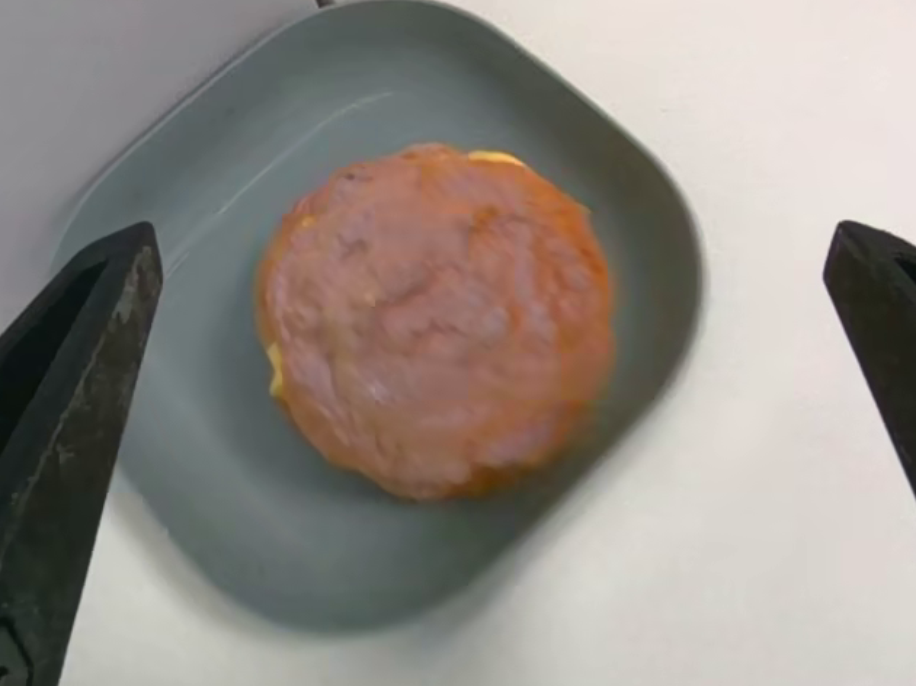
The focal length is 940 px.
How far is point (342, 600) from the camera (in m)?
0.22
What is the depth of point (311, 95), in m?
0.25
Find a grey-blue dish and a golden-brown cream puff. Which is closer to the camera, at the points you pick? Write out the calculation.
Grey-blue dish: pixel (639, 183), depth ≈ 21.6 cm
Golden-brown cream puff: pixel (435, 316), depth ≈ 18.2 cm
Compare the depths: 18.2 < 21.6
Closer to the camera: golden-brown cream puff
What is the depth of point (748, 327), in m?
0.23
